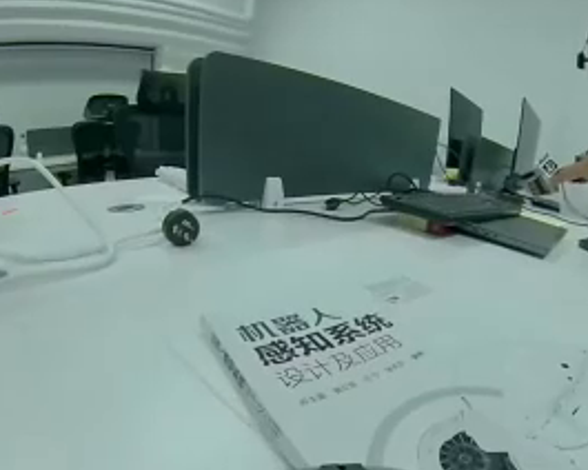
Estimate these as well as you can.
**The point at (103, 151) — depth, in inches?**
Estimated at 96.0 in.

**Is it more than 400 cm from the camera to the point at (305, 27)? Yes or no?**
no

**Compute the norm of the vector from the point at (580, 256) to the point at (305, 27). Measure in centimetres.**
I'd say 323.6 cm.

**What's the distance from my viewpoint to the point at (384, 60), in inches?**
About 99.2 in from the camera.

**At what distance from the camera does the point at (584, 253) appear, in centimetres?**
Around 55.2 cm.

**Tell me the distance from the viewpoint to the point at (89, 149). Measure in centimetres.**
Maybe 236.5 cm.

